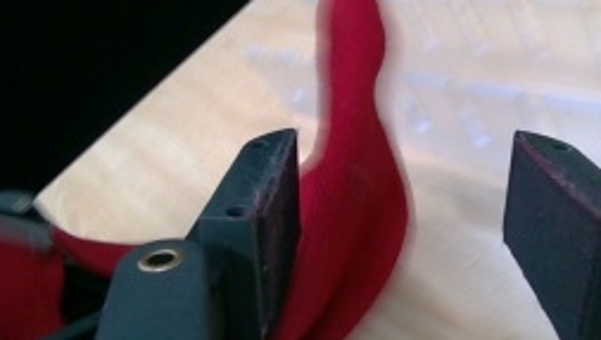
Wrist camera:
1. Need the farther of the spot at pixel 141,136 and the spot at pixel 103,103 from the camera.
the spot at pixel 103,103
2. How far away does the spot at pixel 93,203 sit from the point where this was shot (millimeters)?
479 millimetres
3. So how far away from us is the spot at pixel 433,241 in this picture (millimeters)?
268 millimetres
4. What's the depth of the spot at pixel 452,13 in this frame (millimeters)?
342 millimetres
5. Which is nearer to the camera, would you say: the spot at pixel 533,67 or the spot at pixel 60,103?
the spot at pixel 533,67
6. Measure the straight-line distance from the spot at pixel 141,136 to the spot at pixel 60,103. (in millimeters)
528 millimetres
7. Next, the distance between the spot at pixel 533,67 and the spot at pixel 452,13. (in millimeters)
68 millimetres
